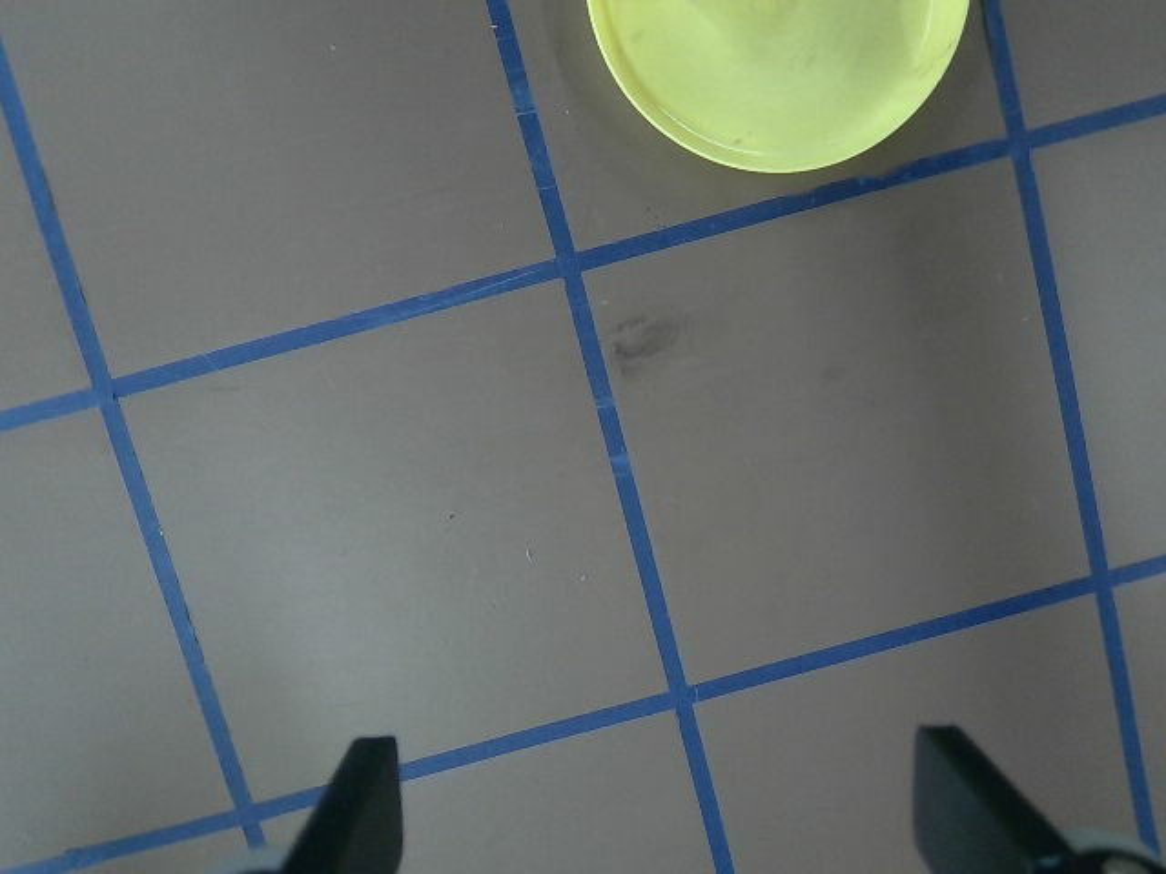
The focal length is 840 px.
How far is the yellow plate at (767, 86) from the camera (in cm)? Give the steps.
True span ≈ 15.2 cm
Edges: (620, 86), (933, 86)
Span in pixels = 933 - 620 = 313 px
Distance = focal length * true span / span in pixels = 840 * 15.2 / 313 = 40.8 cm
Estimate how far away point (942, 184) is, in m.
0.431
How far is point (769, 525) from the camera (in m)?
0.450
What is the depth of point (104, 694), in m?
0.447
